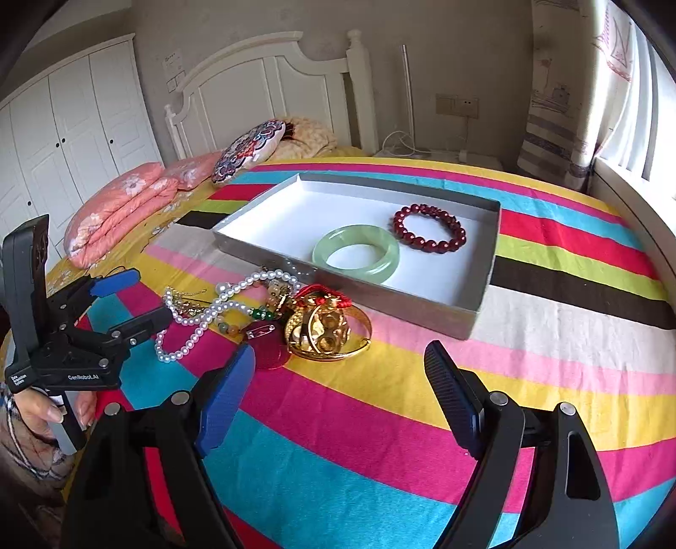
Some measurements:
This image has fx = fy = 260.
Q1. Would you say the point at 448,481 or the brightly striped multicoloured blanket near 422,405 is farther from the camera? Format: JSON
A1. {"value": "brightly striped multicoloured blanket near 422,405"}

Q2. Along the viewing direction, how far away is the point at 218,332 (mm)? Format: JSON
A2. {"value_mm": 207}

Q3. What's the distance to the white floor near 270,215 from the camera position (mm)? Format: JSON
A3. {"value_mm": 342}

Q4. Depth to the point at 173,96, please. Use mm. Format: JSON
A4. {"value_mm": 1254}

Q5. is the point at 195,434 closer than 29 millimeters to the camera
Format: JSON
A5. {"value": false}

Q6. the depth at the point at 199,394 (mm)? Format: JSON
A6. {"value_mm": 73}

